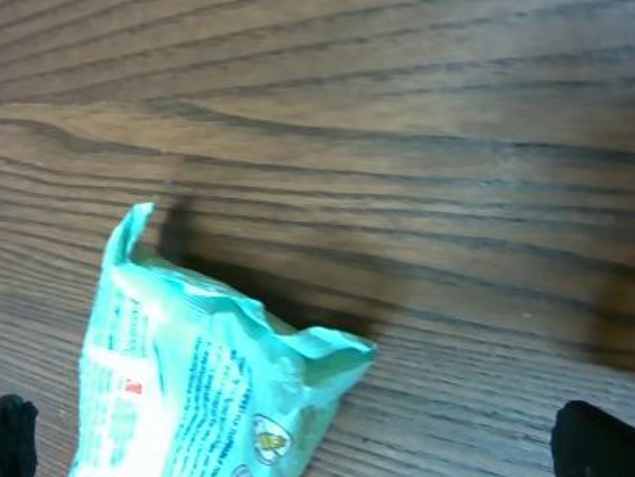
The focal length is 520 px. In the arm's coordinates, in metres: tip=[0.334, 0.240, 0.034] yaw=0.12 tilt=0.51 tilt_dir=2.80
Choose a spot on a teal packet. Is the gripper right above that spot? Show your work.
Teal packet: at (212, 386)
Going straight down, the gripper lands at: (352, 373)
Gap right in the picture ≈ -0.033 m
Gap up in the picture ≈ -0.008 m
Picture right, in the arm's axes = (cos(yaw), sin(yaw)) = (cos(0.12), sin(0.12)) = (0.993, 0.120)
Picture up, in the arm's axes = (-sin(yaw), cos(yaw)) = (-0.120, 0.993)
Move = gap right × picture right + gap up × picture up = -0.033 × (0.993, 0.120) + (-0.008) × (-0.120, 0.993) = (-0.032, -0.012) m
Target = tip + move = (0.334, 0.240) + (-0.032, -0.012) = (0.302, 0.228) m
Distance to move = √((-0.032)² + (-0.012)²) = 0.034 m
Lined up (within 0.02 m)? 0.034 ≥ 0.02, so no
